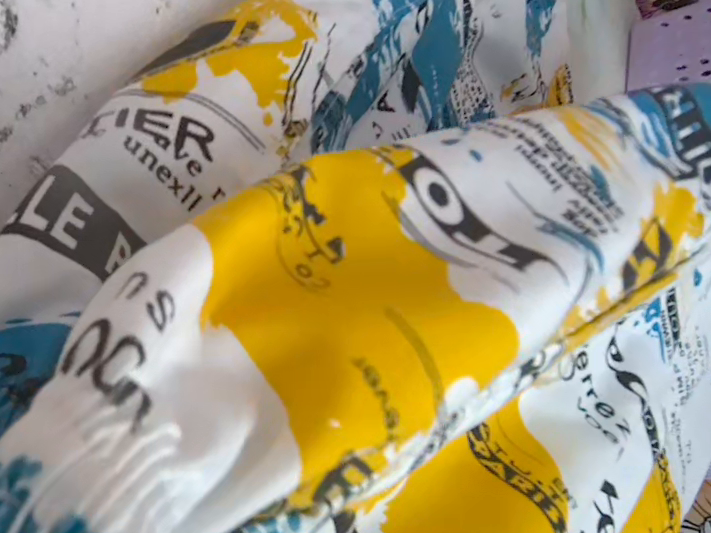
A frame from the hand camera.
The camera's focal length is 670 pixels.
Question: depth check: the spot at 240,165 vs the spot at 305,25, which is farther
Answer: The spot at 305,25

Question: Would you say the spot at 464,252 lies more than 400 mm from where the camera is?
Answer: No

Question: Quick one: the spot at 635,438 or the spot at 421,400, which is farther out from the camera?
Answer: The spot at 635,438

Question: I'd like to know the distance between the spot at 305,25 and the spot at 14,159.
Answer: 98 mm

